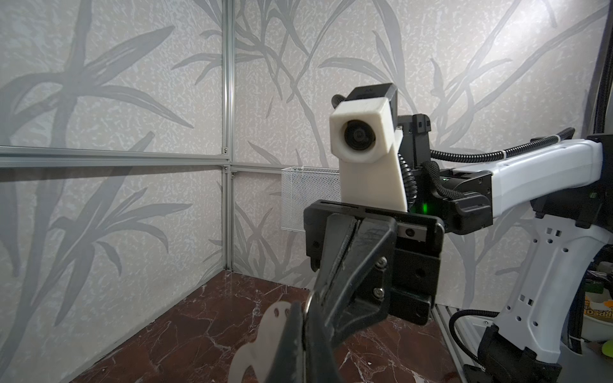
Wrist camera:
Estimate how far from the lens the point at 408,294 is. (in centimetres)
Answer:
14.9
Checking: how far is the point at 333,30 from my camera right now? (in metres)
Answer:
0.675
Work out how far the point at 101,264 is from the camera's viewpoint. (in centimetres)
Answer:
46.6
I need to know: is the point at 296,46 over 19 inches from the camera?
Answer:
yes
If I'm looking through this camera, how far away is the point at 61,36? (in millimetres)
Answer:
379
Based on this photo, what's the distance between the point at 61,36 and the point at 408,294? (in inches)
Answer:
25.2
